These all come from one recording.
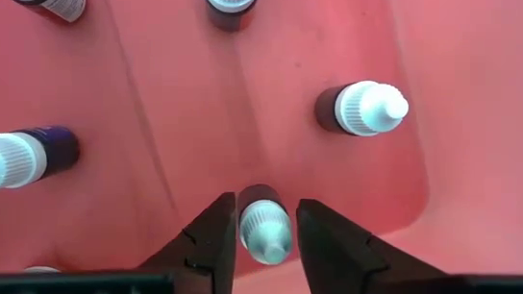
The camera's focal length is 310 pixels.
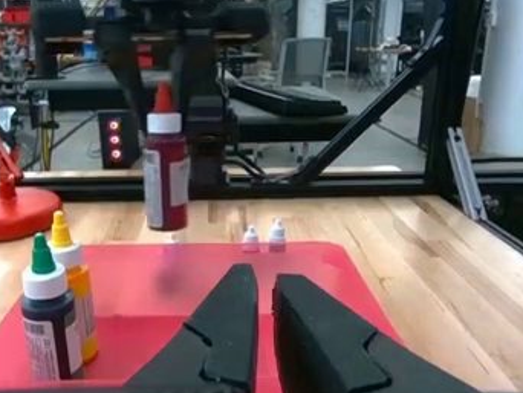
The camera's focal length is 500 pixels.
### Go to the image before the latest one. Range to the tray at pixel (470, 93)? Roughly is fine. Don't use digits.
Thirteen centimetres

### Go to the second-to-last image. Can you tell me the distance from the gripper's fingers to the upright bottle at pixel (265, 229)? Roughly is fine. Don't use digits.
Two centimetres

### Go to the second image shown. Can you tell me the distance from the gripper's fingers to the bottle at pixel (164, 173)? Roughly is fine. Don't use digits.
Thirty centimetres

